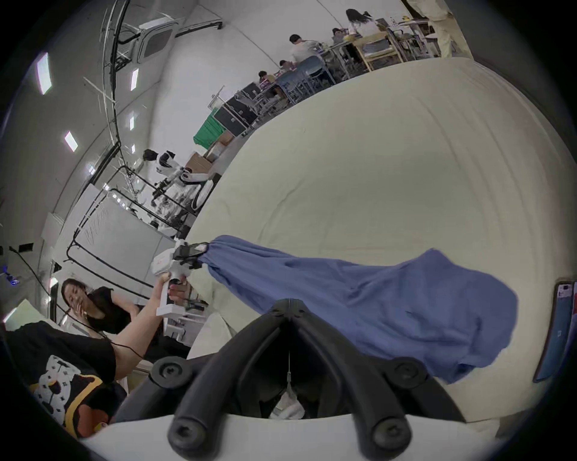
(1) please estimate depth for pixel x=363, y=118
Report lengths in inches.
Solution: about 18.7 in
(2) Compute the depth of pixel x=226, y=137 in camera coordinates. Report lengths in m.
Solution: about 6.725 m
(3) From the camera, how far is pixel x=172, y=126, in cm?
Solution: about 613.7 cm
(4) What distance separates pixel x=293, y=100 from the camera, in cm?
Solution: about 328.9 cm
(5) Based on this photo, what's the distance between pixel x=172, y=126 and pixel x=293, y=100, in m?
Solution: about 6.838 m
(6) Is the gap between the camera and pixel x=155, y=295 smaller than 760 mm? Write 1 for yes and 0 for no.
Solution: 1
